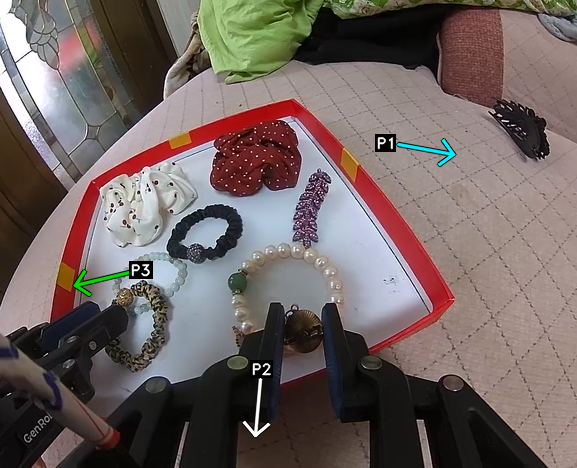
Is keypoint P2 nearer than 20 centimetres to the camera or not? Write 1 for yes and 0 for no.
1
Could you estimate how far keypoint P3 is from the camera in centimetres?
18.7 centimetres
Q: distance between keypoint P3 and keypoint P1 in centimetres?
37.9 centimetres
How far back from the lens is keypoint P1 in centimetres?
22.0 centimetres
